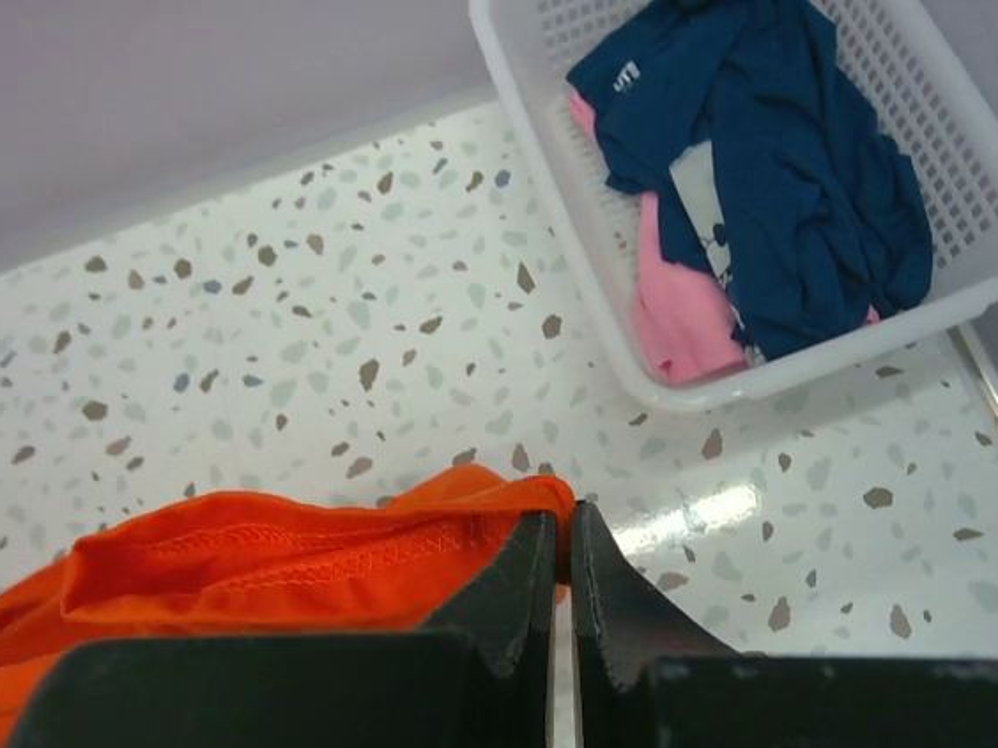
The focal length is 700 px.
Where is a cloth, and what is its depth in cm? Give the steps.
Position in the image: (683, 313)
Edges: (634, 304), (708, 275)
Size in pixels = √((708 − 634)² + (304 − 275)²) = 79 px
Physical size ≈ 5.5 cm
Distance = focal length × physical size ÷ size in pixels = 700 × 5.5 ÷ 79 = 48.7 cm
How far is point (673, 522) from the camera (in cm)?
46.9
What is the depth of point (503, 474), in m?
0.488
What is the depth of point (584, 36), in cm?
52.2
